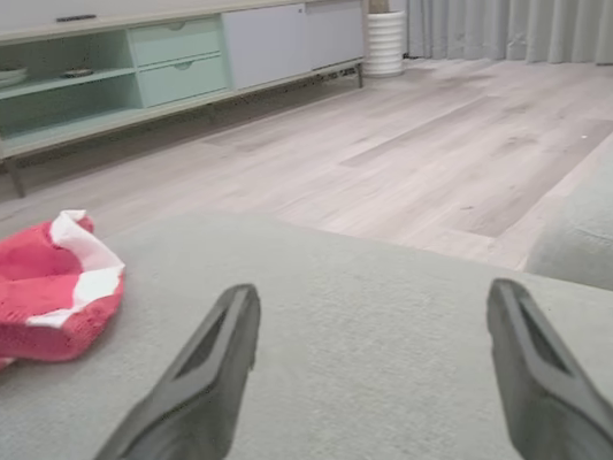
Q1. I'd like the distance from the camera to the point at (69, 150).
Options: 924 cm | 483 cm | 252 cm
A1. 252 cm

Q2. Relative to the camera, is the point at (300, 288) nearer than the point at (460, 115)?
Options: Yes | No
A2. Yes

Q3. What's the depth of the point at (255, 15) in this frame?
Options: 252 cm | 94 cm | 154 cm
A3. 252 cm

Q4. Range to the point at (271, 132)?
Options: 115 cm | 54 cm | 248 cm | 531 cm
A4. 248 cm

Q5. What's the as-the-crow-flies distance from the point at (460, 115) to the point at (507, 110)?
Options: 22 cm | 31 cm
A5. 22 cm

